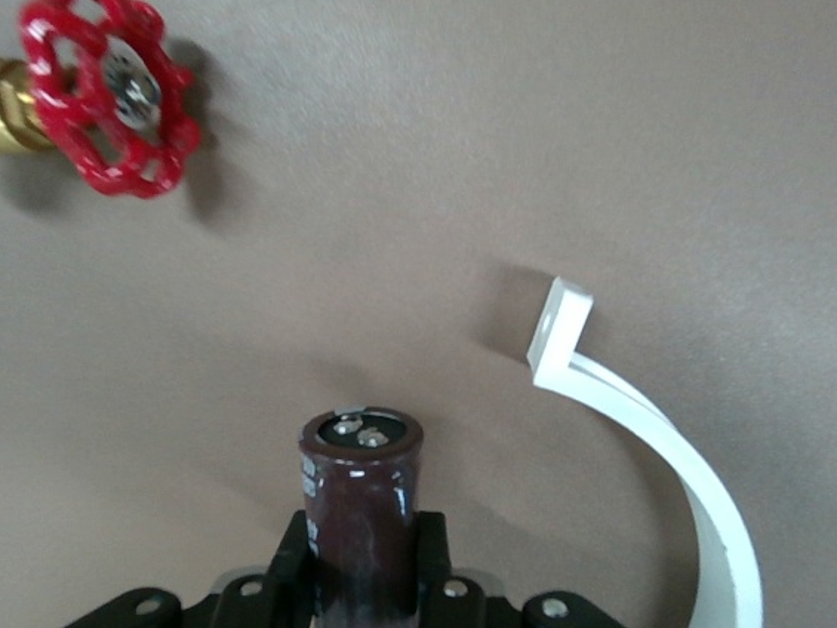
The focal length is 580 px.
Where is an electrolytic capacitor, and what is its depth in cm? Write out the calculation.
Position in the image: (360, 489)
Edges: (308, 542), (415, 542)
Size in the image = 415 − 308 = 107 px
Real size ≈ 2.6 cm
Distance = focal length × real size ÷ size in the image = 580 × 2.6 ÷ 107 = 14.1 cm
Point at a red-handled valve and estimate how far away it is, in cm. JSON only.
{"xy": [101, 83], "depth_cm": 12.7}
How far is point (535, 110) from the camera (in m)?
0.157
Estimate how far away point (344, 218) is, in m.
0.169
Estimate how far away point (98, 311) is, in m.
0.184
